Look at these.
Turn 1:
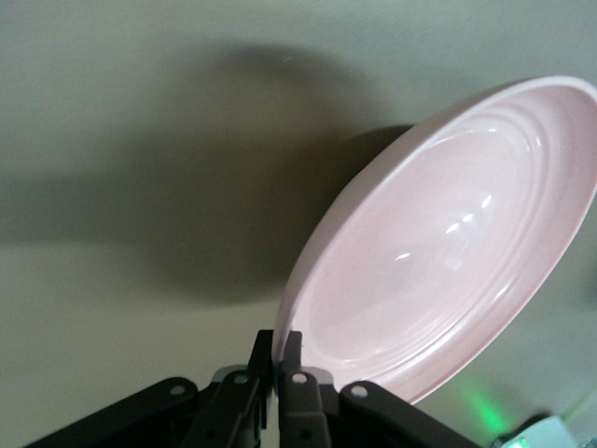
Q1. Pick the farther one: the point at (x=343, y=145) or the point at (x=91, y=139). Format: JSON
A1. {"result": "point at (x=343, y=145)"}

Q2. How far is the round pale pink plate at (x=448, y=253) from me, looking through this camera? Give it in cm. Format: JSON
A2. {"result_cm": 22}

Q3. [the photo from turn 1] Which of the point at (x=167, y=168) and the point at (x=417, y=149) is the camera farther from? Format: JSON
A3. {"result": "point at (x=167, y=168)"}

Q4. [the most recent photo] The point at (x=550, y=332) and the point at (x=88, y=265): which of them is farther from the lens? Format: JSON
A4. {"result": "point at (x=550, y=332)"}

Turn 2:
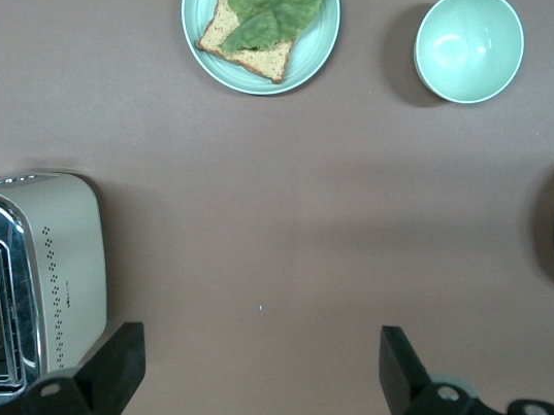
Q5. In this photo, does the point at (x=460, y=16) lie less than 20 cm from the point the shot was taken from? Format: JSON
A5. {"result": false}

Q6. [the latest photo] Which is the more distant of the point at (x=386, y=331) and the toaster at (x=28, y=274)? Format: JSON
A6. {"result": "toaster at (x=28, y=274)"}

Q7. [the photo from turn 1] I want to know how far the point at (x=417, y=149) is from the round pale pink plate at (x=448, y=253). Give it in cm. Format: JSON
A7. {"result_cm": 12}

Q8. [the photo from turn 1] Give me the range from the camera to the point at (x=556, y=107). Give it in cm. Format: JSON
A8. {"result_cm": 17}

